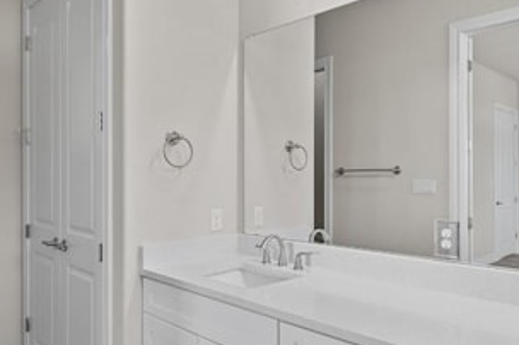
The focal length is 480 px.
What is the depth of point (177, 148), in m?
2.133
